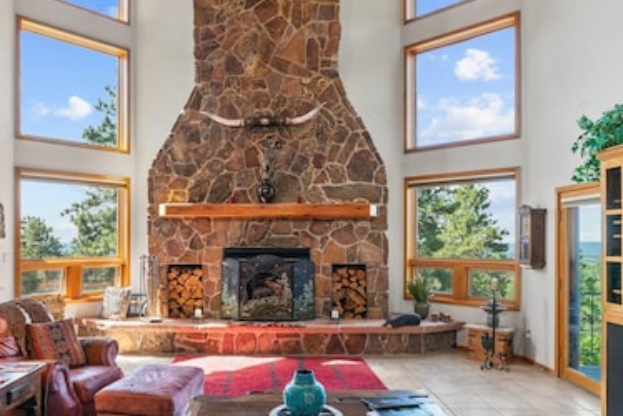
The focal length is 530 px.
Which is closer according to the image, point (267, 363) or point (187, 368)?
point (187, 368)

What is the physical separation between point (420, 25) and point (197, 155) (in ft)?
11.2

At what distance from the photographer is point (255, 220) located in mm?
6966

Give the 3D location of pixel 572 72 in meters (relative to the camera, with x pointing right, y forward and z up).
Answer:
(2.61, 5.61, 1.36)

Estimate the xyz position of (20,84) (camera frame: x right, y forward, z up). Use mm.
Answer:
(-3547, 6166, 1511)

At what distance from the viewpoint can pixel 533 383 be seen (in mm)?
5307

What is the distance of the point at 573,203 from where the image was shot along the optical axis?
5.48 metres

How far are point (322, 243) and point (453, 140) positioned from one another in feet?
7.01

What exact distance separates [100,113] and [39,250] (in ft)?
6.55

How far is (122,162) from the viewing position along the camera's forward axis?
6.97 m

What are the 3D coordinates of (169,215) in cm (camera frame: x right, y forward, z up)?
(-188, 675, -10)

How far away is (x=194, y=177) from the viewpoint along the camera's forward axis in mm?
6995

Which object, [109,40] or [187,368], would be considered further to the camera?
[109,40]

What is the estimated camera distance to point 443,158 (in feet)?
22.6

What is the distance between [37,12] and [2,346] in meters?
4.51

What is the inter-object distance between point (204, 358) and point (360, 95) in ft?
13.0

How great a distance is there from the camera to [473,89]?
6839mm

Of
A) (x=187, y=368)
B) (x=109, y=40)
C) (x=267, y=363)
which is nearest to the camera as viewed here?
(x=187, y=368)

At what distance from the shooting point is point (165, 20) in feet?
23.5

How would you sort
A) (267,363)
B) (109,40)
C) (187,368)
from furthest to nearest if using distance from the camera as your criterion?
(109,40), (267,363), (187,368)

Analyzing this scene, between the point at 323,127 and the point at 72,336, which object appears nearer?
the point at 72,336

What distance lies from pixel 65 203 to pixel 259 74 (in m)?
3.07

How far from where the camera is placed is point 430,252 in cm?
706
